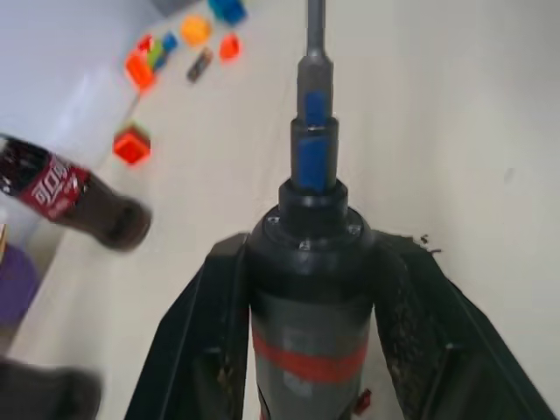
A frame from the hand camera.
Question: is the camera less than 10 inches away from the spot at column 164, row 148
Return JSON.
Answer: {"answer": false}

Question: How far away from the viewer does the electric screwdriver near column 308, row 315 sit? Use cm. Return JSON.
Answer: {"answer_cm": 7.9}

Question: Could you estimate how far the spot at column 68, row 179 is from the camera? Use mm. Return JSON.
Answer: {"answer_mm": 286}

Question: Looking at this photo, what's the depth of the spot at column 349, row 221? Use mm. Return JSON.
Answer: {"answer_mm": 84}

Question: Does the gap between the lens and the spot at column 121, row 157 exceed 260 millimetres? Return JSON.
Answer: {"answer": true}

